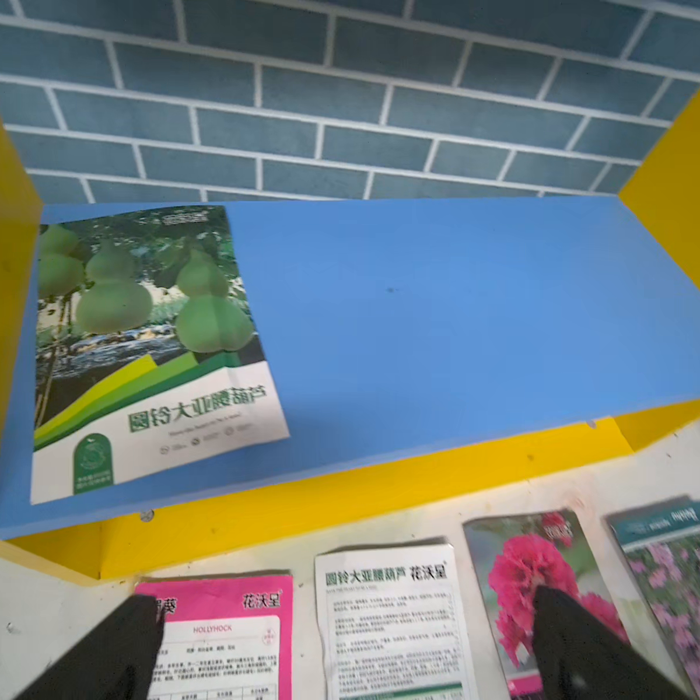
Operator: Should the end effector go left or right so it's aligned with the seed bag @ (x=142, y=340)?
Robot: left
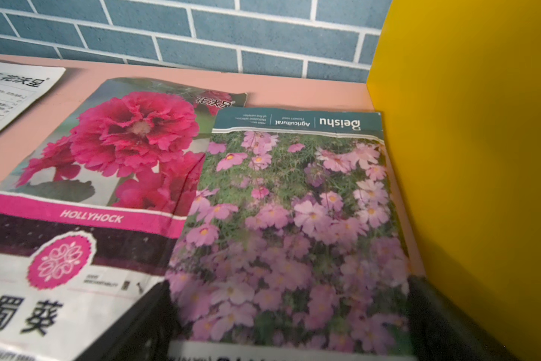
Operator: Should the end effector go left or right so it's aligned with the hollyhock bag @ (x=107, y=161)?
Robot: left
